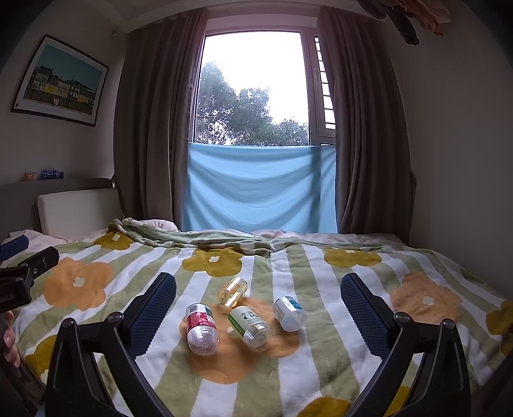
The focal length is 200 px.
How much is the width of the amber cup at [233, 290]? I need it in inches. Approximately 2.2 in
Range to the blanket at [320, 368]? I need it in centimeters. Approximately 27.1 cm
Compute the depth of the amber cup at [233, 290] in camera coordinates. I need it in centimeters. Approximately 50.1 cm
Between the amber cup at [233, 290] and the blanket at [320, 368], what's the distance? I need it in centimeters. Approximately 30.4 cm
